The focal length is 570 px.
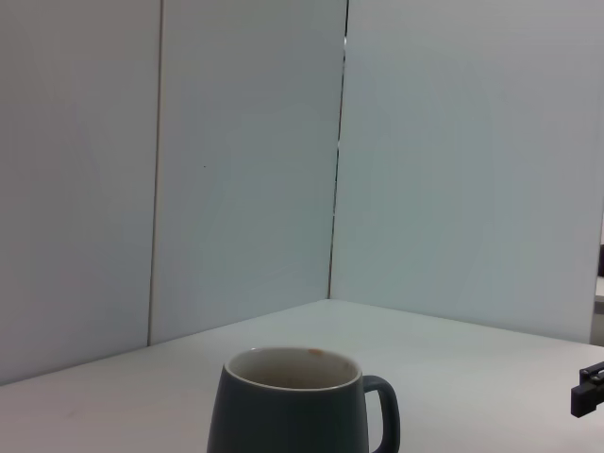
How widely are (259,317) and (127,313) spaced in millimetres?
241

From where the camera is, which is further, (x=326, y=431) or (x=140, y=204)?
(x=140, y=204)

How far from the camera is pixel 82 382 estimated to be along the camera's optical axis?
20.85 inches

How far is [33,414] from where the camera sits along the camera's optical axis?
455mm

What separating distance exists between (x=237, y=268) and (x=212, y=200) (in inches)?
4.28

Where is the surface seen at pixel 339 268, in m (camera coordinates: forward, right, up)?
(0.990, 0.075, -0.068)

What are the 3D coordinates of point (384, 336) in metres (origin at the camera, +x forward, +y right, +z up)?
(0.759, 0.117, -0.142)

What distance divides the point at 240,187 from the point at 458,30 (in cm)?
40.4

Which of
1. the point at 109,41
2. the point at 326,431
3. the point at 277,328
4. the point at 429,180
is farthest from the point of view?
the point at 429,180

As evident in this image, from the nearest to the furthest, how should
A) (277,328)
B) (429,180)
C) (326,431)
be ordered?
(326,431) → (277,328) → (429,180)

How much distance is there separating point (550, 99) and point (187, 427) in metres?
0.646

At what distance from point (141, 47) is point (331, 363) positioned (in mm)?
404

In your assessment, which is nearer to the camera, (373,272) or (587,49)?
(587,49)

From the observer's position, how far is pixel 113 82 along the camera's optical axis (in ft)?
1.874

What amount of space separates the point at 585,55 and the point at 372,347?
1.576 ft

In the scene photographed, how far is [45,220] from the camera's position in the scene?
52.8cm

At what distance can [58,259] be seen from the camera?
54.3cm

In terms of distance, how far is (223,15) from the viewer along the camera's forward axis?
691mm

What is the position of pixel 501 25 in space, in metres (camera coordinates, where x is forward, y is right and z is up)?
(0.821, 0.291, 0.289)

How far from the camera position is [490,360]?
2.200 feet

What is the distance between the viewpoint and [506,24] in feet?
2.682

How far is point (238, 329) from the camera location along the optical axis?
75.1 cm
